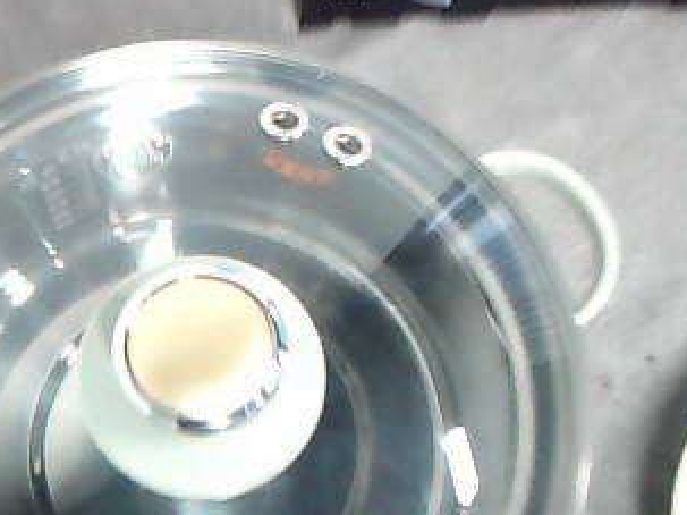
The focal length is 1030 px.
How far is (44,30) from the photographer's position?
1.685 feet

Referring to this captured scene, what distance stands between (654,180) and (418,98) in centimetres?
12.2

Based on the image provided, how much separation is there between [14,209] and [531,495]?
200 mm

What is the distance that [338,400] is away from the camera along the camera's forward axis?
1.429 ft

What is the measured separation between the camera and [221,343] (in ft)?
0.881

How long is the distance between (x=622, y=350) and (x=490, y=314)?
15.6 cm

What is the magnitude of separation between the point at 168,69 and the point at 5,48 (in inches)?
7.64

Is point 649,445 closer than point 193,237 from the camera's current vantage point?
No

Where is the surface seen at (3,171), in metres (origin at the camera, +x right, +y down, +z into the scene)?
(-0.115, -0.029, 0.343)

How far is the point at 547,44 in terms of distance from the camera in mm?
543

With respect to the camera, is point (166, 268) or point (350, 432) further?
point (350, 432)

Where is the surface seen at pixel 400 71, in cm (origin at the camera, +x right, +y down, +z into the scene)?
(2.8, -9.3, 52.8)

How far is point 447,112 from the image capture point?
1.714ft

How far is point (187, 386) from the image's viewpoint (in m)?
0.264

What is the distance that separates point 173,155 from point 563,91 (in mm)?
241

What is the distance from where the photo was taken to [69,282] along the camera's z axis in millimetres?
398

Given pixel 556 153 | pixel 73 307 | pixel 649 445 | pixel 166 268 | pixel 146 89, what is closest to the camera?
pixel 166 268

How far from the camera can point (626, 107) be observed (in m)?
0.535

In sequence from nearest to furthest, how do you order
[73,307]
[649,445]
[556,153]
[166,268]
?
[166,268]
[73,307]
[649,445]
[556,153]

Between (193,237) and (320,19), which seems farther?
(320,19)

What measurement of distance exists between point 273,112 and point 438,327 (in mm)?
113

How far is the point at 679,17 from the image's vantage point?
1.826ft

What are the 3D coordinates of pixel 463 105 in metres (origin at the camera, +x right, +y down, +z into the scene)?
(0.060, -0.076, 0.525)
